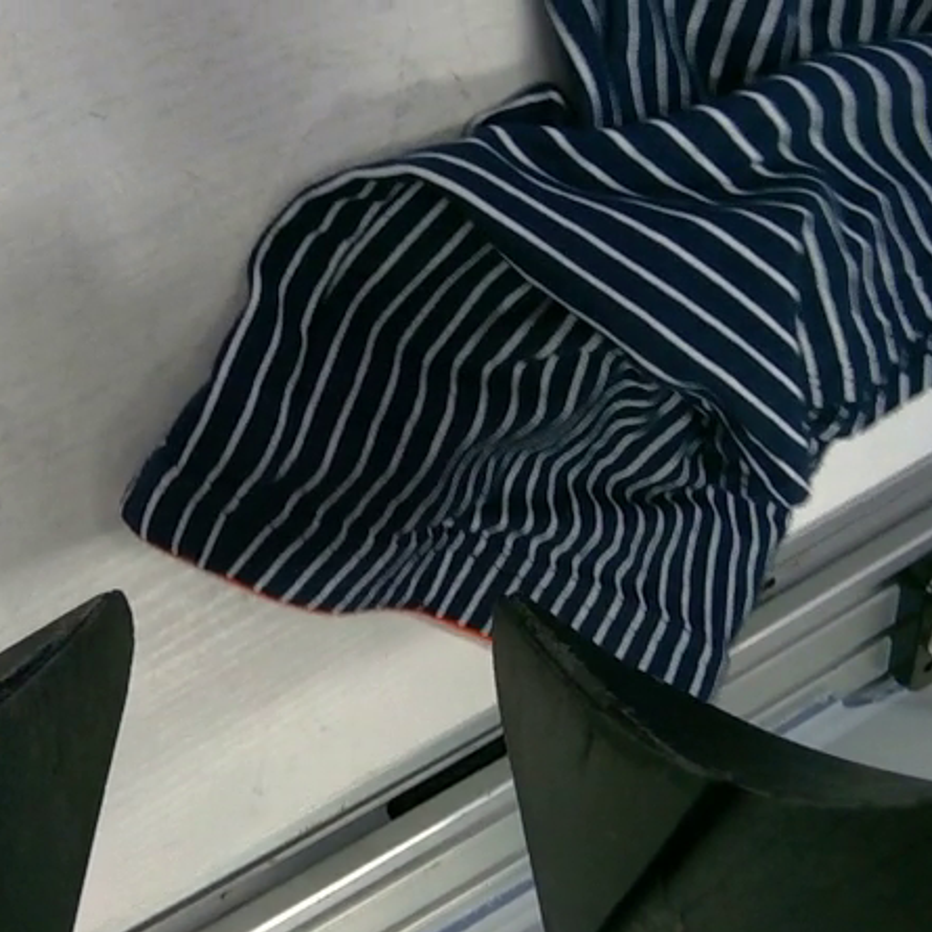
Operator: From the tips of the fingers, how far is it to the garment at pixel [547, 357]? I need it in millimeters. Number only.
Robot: 68
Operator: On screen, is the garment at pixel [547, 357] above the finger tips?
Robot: yes
